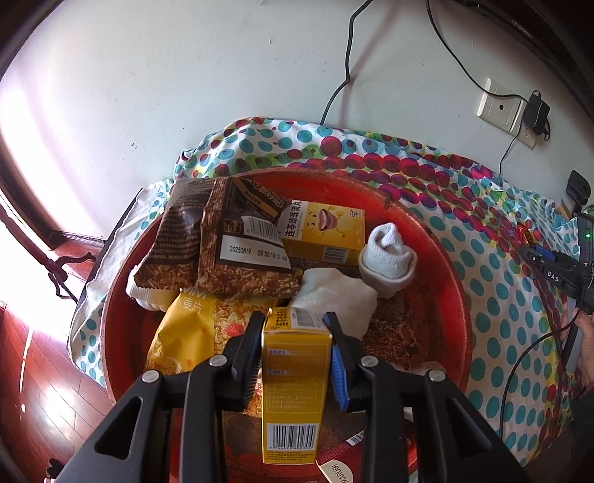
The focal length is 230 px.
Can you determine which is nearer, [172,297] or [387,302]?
[172,297]

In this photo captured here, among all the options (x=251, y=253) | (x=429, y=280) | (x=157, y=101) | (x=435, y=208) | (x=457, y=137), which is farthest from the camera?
(x=157, y=101)

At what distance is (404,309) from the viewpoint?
19.4 centimetres

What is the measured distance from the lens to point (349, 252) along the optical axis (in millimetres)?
201

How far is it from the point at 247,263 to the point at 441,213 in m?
0.28

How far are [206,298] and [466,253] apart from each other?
0.30 meters

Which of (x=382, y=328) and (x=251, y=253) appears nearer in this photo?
(x=251, y=253)

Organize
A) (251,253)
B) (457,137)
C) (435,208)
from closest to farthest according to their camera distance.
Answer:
(251,253), (435,208), (457,137)

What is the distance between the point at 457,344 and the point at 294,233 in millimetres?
179

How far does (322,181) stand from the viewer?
0.814ft

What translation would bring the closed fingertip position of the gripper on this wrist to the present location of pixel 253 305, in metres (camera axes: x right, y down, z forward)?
(-0.027, 0.000, 0.023)

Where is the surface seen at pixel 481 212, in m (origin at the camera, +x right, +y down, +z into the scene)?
(0.306, -0.070, 0.270)

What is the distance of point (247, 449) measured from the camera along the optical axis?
0.13 meters

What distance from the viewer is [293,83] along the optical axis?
29.7 centimetres

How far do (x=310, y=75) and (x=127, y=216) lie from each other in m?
0.53

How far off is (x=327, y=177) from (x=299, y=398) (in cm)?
21.9

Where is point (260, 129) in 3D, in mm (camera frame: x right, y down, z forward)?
(-55, -213, 340)

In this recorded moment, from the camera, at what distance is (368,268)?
178mm

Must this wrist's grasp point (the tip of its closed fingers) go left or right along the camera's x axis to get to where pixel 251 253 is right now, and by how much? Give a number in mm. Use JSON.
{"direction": "left", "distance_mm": 26}

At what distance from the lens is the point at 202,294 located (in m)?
0.15

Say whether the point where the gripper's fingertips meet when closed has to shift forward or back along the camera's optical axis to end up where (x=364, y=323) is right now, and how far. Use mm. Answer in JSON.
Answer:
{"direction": "forward", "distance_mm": 29}

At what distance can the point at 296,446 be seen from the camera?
0.09 meters

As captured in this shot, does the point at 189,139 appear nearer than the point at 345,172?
No

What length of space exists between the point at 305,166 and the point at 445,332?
0.28 meters

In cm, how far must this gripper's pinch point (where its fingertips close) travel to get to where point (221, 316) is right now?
5.2

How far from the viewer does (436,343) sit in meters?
0.17

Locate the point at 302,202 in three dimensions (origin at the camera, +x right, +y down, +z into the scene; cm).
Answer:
(1.0, -5.5, 22.8)
